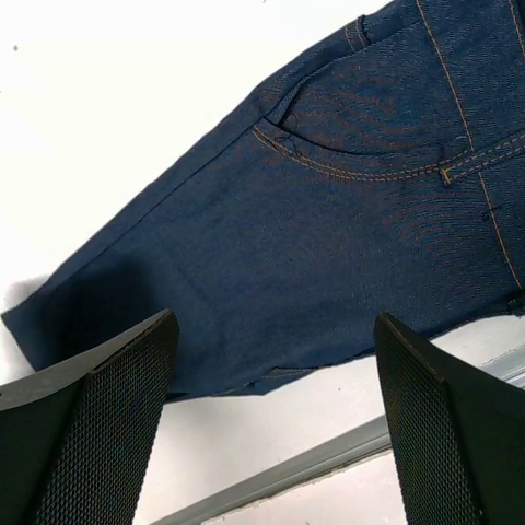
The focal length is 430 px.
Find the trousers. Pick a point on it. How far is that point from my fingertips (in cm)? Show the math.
Where the fingertips would meet: at (274, 316), depth ≈ 14.9 cm
Trousers: at (358, 219), depth ≈ 29.2 cm
Ahead = object depth − fingertip depth = 29.2 − 14.9 = 14.3 cm
Right of the fingertips ≈ 5.1 cm
Down from the fingertips ≈ -5.0 cm
Distance = √(ahead² + right² + down²) = √(14.3² + 5.1² + (-5.0)²) = 16.0 cm
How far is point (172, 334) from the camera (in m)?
0.142
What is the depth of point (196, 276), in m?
0.394
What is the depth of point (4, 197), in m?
0.493
